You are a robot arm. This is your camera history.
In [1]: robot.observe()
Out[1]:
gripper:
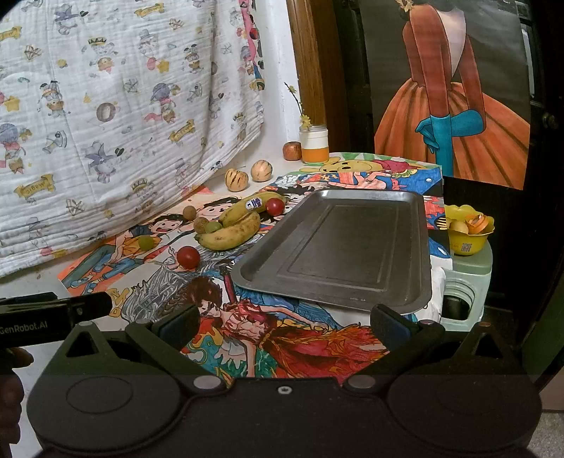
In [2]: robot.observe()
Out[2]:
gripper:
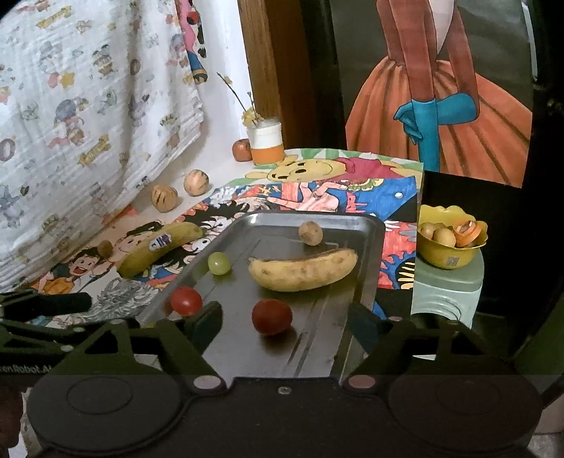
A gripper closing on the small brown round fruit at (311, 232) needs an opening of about 0.028 m.
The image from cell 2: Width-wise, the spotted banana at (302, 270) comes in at 0.028 m.
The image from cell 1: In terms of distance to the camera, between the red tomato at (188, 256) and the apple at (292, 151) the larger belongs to the apple.
